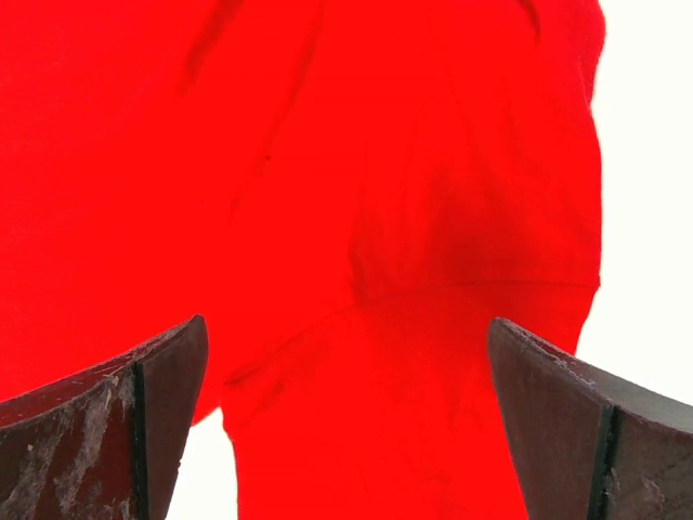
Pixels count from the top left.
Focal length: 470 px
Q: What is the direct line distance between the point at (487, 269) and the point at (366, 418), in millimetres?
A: 101
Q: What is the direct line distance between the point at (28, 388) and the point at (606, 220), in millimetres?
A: 384
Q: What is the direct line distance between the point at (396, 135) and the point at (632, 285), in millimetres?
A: 134
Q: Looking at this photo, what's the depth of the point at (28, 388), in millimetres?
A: 336
